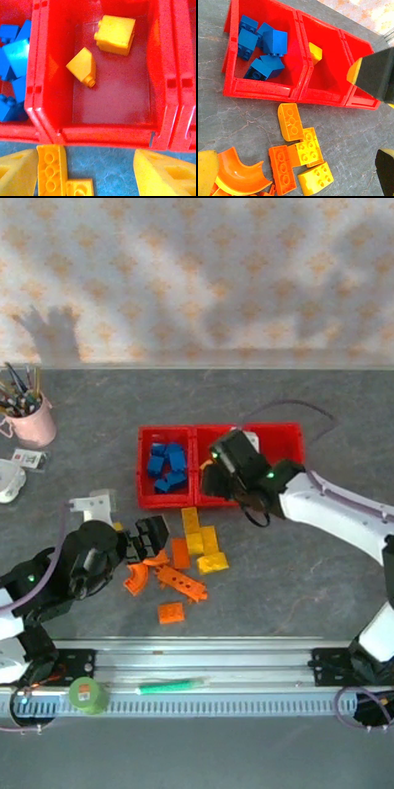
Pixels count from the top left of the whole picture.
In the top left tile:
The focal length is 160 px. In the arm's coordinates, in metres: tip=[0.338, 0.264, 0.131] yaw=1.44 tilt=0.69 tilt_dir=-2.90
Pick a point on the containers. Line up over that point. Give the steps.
Containers: at (100, 131)
Going straight down, the gripper lands at: (107, 143)
Error right in the picture ≈ -0.006 m
Error up in the picture ≈ 0.012 m
Picture right, in the arm's axes = (cos(yaw), sin(yaw)) = (cos(1.44), sin(1.44)) = (0.130, 0.991)
Picture up, in the arm's axes = (-sin(yaw), cos(yaw)) = (-0.991, 0.130)
Move = error right · picture right + error up · picture up = -0.006 · (0.130, 0.991) + 0.012 · (-0.991, 0.130) = (-0.013, -0.004) m
New position = tip + move = (0.338, 0.264) + (-0.013, -0.004) = (0.325, 0.260) m
Length of the move = √((-0.013)² + (-0.004)²) = 0.014 m
Already lined up (within 0.02 m)? 0.014 < 0.02, so yes
